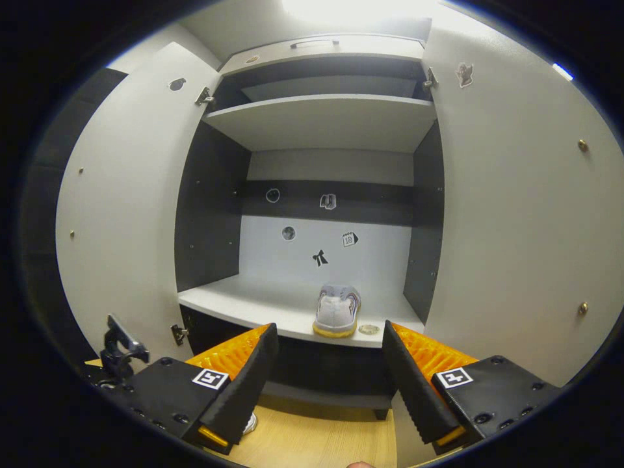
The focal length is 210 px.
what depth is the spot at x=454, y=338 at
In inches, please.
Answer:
6.7 in
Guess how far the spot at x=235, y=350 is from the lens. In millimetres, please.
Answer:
100 mm
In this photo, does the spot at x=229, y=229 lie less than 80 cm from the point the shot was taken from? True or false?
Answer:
true
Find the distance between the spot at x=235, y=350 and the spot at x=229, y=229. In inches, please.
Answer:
19.7 in
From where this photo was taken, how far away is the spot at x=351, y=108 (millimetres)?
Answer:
328 mm
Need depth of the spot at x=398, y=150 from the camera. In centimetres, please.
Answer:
49.1 cm
